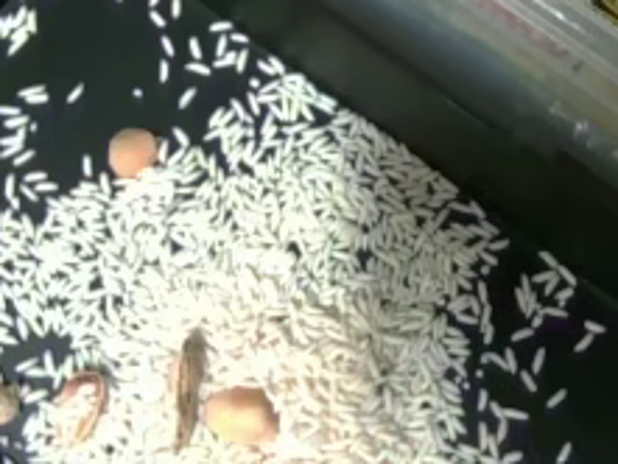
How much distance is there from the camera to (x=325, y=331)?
0.24m

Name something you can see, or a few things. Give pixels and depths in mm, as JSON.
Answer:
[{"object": "rice", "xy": [272, 367], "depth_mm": 242}]

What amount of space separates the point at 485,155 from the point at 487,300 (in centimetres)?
3.9

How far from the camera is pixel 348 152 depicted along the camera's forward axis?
0.815 ft

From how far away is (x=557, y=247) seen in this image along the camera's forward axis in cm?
24.0

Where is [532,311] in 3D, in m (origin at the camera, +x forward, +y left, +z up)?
(0.240, -0.060, -0.021)

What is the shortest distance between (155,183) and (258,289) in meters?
0.04

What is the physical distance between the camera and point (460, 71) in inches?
9.25

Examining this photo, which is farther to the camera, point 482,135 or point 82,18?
point 82,18

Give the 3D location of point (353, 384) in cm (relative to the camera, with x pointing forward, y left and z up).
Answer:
(24.0, -1.2, -3.9)

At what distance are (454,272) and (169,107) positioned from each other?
3.54 inches

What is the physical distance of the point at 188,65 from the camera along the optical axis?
0.835 feet

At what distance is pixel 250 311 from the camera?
9.63 inches

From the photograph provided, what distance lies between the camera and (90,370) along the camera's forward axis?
24.6cm

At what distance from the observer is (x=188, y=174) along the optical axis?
0.822 ft
